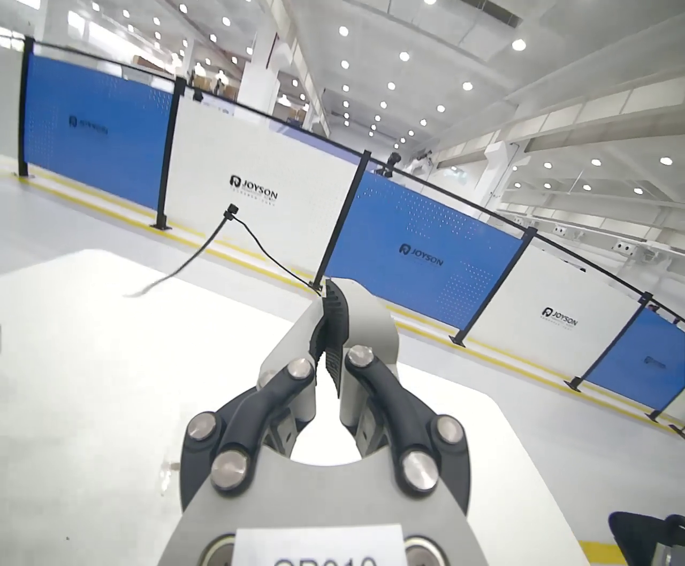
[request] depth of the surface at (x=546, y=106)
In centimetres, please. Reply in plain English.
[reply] From the lens, the surface at (x=546, y=106) is about 378.0 centimetres away.
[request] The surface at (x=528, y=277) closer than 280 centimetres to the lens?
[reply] Yes
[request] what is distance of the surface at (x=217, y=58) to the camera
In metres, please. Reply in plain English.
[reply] The range from the camera to the surface at (x=217, y=58) is 5.512 metres.
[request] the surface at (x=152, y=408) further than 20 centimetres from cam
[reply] Yes
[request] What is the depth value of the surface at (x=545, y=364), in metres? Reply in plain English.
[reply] The camera sees the surface at (x=545, y=364) at a depth of 2.433 metres.
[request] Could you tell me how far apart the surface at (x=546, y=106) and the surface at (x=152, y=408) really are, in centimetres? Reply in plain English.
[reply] distance from the surface at (x=546, y=106) to the surface at (x=152, y=408) is roughly 577.3 centimetres
